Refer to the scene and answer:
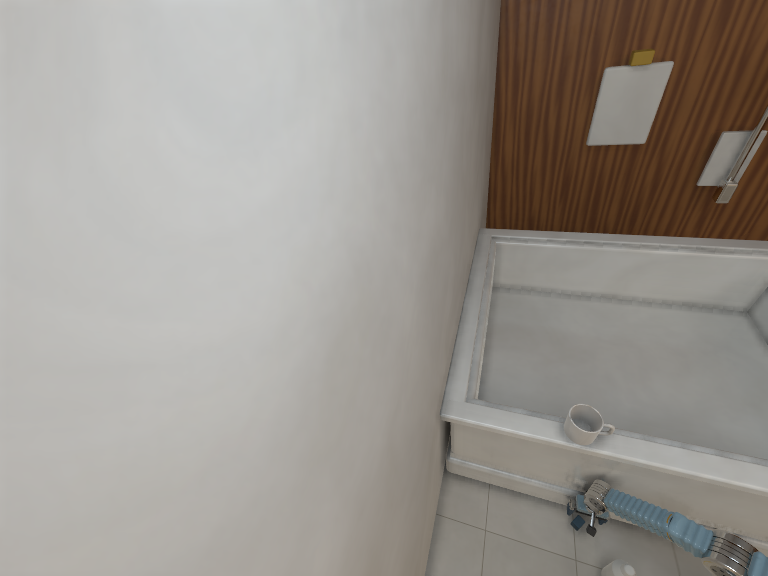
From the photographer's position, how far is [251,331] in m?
0.215

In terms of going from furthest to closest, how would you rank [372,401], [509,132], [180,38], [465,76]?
[509,132]
[465,76]
[372,401]
[180,38]

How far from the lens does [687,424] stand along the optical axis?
4.371 feet

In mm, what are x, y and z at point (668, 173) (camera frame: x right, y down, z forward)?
(1735, -698, 2014)

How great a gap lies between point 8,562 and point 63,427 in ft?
0.144

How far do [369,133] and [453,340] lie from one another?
107.7cm

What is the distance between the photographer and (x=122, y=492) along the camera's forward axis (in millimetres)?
147

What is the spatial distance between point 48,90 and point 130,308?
3.20 inches

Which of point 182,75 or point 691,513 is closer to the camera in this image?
point 182,75

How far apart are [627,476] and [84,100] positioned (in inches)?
58.33

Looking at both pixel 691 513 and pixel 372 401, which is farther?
pixel 691 513

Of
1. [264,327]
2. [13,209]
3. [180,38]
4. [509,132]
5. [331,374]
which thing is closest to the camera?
[13,209]

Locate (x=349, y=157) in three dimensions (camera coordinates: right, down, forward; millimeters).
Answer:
(-33, -126, 318)

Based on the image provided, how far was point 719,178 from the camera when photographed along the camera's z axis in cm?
188.1

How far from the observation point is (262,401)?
23.3cm

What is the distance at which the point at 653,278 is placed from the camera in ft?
5.649

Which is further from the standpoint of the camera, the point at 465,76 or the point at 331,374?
the point at 465,76

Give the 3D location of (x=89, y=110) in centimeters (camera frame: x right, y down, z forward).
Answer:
(-10.8, -6.5, 12.1)

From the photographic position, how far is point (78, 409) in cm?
12.8

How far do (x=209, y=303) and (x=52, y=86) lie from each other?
0.343 ft

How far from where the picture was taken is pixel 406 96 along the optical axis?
45.8 centimetres

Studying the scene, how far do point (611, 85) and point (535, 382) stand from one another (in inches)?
63.67

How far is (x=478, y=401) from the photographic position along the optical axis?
117.5 centimetres
